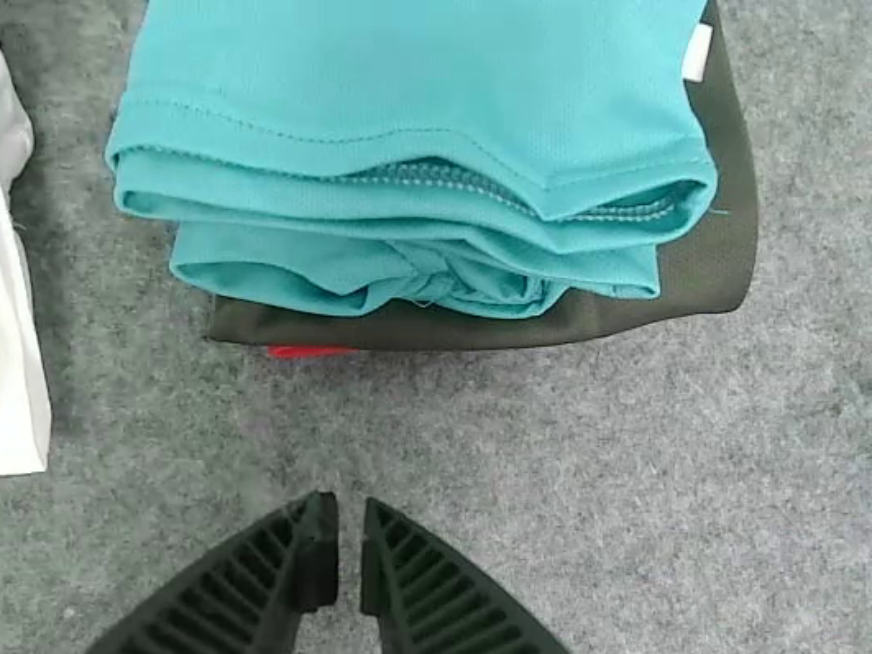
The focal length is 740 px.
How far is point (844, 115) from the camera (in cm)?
28.4
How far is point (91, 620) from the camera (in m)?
0.211
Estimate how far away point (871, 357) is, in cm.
27.6
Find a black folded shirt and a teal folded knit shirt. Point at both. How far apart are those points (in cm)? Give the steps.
Black folded shirt: pixel (708, 273), depth: about 20.7 cm
Teal folded knit shirt: pixel (424, 97), depth: about 18.0 cm
Offset in the image plane: about 8.9 cm
Depth offset = 20.7 - 18.0 = 2.7 cm
Distance = sqrt(offset in the image plane^2 + depth offset^2) = sqrt(8.9^2 + 2.7^2) = 9.3 cm
